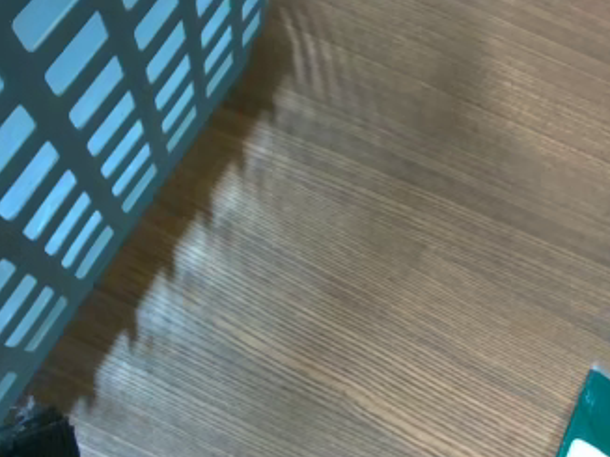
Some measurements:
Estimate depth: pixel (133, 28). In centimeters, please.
21.7

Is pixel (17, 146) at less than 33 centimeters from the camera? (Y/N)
Y

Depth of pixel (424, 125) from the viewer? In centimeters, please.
37.1

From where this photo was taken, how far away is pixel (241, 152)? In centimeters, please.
36.7

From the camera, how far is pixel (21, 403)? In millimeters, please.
315

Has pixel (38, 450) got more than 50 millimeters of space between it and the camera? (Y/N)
Y

